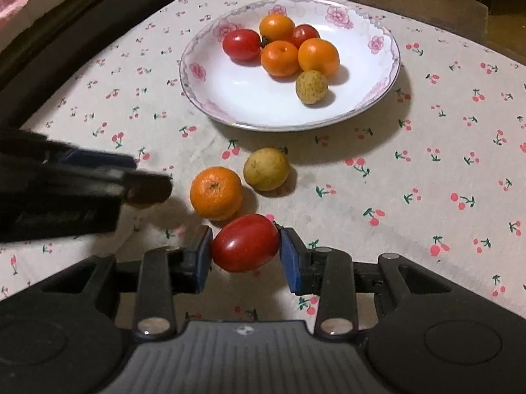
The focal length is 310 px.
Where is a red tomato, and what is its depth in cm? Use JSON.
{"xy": [247, 244], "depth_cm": 13.4}
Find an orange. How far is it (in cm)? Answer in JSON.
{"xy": [217, 195], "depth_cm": 18.8}
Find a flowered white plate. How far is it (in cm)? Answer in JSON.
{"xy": [238, 95], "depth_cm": 26.2}
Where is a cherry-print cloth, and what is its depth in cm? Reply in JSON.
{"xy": [456, 176], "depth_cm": 18.5}
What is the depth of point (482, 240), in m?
0.155
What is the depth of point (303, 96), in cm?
23.0
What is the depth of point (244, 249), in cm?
13.4
